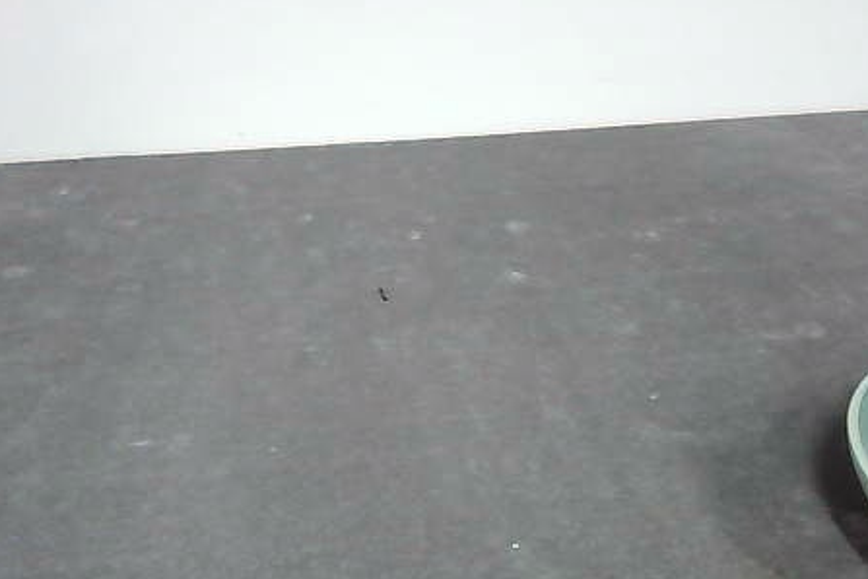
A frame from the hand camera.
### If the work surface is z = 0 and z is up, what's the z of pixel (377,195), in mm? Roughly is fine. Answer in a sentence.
It's 0 millimetres up.

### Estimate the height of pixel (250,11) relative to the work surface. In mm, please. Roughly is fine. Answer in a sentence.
Its height is 99 millimetres.

